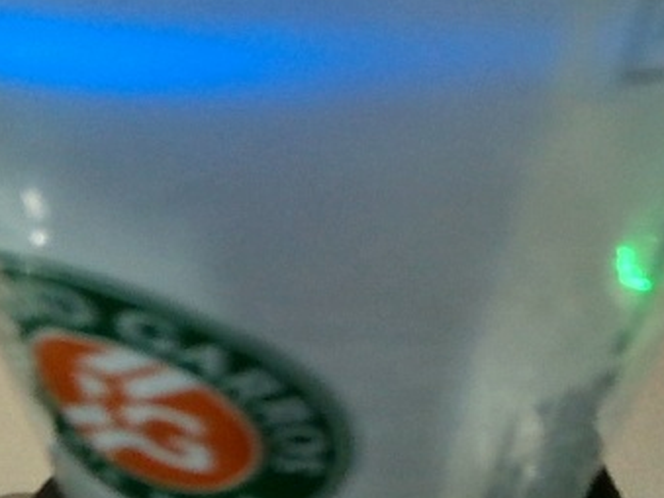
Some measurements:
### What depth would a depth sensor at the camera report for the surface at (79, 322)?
0.102 meters

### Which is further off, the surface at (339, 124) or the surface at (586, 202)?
the surface at (586, 202)

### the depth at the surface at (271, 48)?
0.098 meters

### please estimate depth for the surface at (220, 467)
0.103 meters

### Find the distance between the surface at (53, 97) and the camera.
0.104 meters

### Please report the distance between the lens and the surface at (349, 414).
0.104 meters

